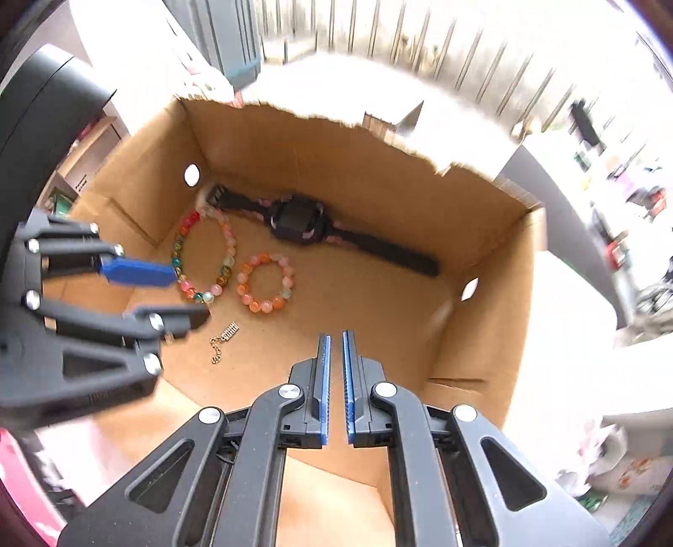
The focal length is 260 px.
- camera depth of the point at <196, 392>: 18.7 cm.
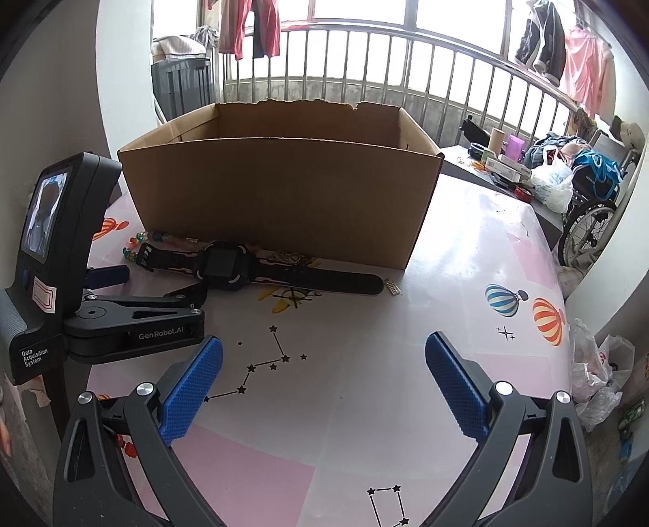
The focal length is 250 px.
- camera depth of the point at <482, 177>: 65.0 cm.
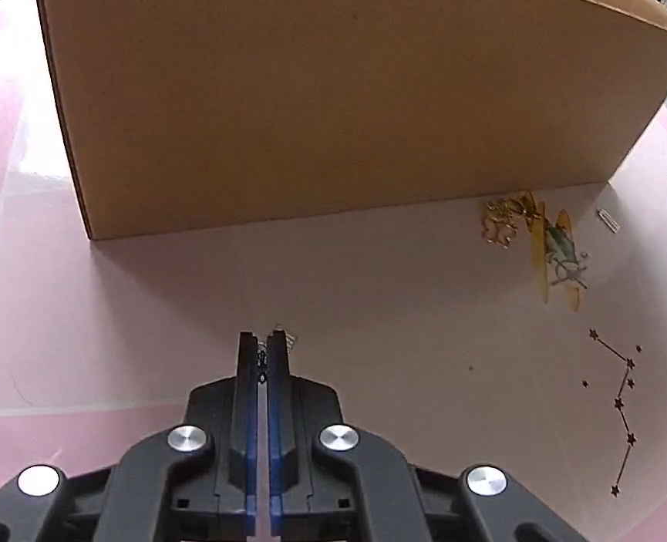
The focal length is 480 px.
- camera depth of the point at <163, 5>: 9.6 cm.
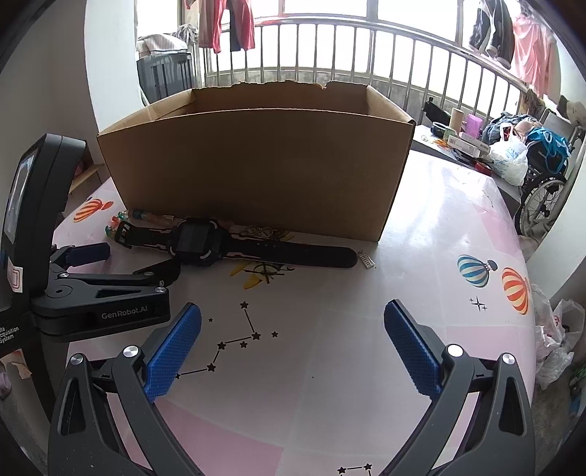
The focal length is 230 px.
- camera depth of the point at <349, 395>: 10.9 cm.
